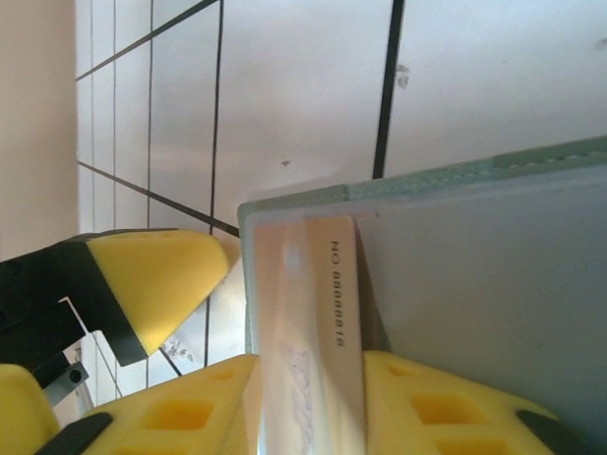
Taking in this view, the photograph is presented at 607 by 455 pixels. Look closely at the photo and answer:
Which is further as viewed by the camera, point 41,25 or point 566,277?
point 41,25

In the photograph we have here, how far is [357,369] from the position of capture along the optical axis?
91mm

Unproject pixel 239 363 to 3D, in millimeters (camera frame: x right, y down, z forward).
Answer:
(-14, 29, 83)

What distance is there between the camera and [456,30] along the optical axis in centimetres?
8.3

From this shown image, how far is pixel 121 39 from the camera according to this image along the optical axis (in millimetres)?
302

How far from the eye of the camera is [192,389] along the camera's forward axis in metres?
0.072

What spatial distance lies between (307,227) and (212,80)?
108 millimetres

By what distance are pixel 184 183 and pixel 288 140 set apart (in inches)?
3.84

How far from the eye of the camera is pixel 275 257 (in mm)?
114

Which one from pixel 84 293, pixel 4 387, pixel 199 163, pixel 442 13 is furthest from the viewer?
pixel 199 163

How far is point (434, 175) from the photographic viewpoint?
89 mm

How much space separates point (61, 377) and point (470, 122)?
0.186 metres

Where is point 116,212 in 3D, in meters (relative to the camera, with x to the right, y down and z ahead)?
(-0.164, -0.013, 0.339)

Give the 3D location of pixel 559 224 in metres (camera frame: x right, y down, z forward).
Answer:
(0.046, -0.001, 0.069)

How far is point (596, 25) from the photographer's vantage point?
0.209 feet

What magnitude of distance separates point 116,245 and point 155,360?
13.8 centimetres

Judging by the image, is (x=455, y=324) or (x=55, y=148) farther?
(x=55, y=148)

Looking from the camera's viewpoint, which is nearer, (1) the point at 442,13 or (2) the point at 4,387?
(2) the point at 4,387

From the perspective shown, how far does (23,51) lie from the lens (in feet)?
1.575

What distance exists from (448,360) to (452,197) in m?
0.037

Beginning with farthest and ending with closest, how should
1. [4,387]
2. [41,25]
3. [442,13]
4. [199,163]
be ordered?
[41,25]
[199,163]
[442,13]
[4,387]

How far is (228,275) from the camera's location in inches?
6.85

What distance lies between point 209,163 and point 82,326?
9.3 cm
